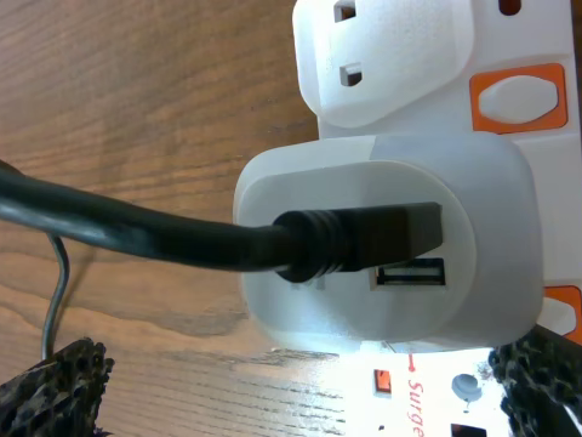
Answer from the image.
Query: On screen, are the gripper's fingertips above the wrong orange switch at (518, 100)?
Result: no
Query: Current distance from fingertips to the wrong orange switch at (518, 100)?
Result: 0.085 m
